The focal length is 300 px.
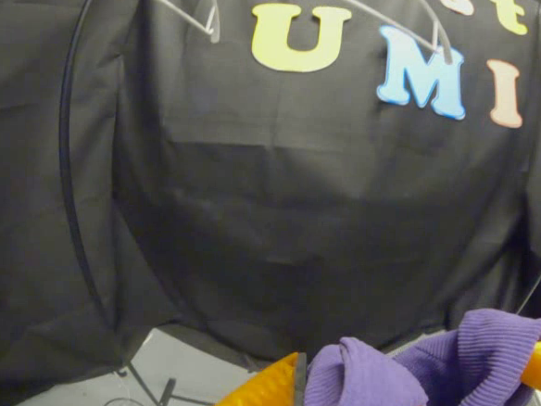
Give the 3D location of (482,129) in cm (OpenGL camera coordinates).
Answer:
(53.7, 21.9, -59.6)

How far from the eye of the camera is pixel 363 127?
669mm

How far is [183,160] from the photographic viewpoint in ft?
2.307

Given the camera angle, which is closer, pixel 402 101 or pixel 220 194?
pixel 402 101

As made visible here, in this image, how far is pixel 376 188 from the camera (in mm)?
667

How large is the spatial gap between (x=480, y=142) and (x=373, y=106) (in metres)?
0.301

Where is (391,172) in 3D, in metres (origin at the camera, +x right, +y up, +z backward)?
(0.288, 0.083, -0.663)

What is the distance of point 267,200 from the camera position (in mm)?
716

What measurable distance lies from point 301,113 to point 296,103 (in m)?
0.030

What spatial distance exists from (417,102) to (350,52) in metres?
0.210

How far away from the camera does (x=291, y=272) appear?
75.5 cm

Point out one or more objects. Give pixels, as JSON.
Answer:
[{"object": "purple ribbed garment", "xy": [362, 389]}]

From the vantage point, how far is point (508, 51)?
1.683ft

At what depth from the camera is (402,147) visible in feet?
2.153

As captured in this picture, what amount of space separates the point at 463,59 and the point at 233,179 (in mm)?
693

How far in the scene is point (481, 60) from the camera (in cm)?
54.5
